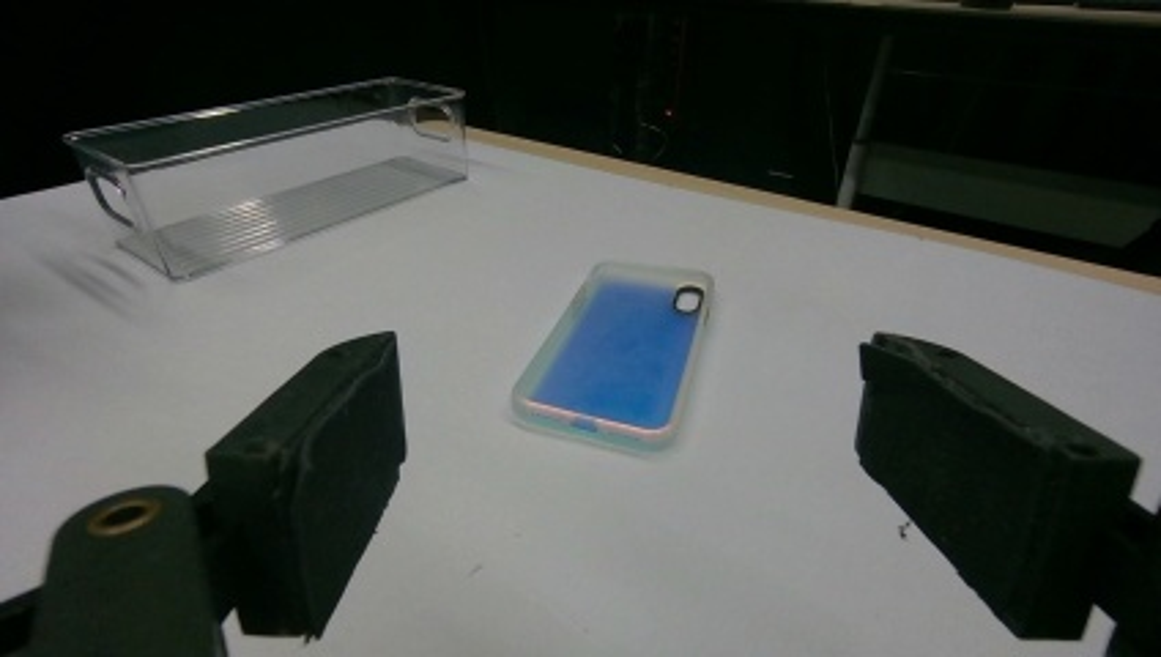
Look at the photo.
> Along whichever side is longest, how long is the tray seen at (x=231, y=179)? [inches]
roughly 10.1 in
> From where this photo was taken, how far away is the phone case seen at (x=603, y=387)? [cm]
roughly 28.0 cm
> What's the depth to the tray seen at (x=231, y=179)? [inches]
roughly 14.5 in
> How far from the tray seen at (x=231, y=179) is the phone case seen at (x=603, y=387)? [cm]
roughly 27.3 cm
